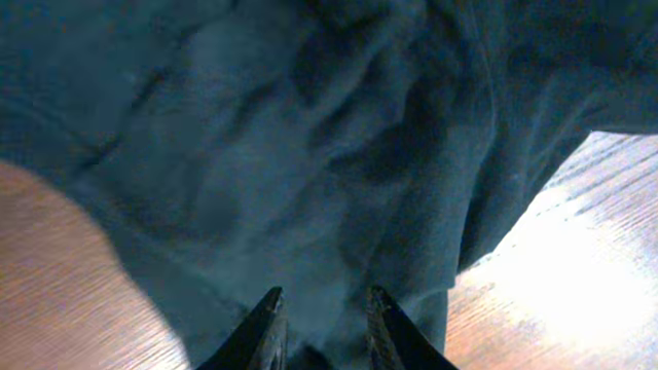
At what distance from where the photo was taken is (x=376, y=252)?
15.2cm

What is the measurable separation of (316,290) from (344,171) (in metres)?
0.056

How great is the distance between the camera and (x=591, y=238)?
0.570 feet

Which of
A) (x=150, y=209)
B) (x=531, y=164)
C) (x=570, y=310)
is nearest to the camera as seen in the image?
(x=150, y=209)

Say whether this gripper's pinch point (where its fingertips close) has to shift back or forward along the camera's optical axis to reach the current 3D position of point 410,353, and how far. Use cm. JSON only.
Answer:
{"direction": "back", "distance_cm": 3.6}

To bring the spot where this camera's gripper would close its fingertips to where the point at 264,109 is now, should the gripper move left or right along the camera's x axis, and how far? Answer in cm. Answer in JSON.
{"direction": "left", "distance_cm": 2.5}

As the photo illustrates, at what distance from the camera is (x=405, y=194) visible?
0.147 metres

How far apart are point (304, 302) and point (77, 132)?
114 mm

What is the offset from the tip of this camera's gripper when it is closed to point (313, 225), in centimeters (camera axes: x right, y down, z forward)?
(-0.6, -1.6, 5.2)

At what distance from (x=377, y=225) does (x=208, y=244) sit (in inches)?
2.89

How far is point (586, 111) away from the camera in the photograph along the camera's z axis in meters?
0.154

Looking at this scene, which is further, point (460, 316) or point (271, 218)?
point (460, 316)

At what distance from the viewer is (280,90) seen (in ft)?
0.427

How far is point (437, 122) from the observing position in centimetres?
14.1

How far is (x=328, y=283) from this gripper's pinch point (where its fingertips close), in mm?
59

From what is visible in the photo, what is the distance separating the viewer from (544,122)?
0.496 ft

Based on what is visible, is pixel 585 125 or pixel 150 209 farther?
pixel 585 125

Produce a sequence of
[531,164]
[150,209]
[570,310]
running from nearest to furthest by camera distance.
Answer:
[150,209] → [531,164] → [570,310]

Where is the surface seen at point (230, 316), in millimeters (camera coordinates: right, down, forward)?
(-45, 59, 150)

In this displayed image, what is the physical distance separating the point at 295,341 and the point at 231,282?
42 millimetres

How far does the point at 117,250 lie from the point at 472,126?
0.156 meters

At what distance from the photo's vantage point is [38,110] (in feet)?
0.389

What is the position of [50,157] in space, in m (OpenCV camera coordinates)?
(-0.104, -0.010, 0.123)

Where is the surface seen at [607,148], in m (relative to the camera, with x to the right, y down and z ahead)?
(0.136, -0.018, 0.162)

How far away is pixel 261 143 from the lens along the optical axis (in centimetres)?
13.4

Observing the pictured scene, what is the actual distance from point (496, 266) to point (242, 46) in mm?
155

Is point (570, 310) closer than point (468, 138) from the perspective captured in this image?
No
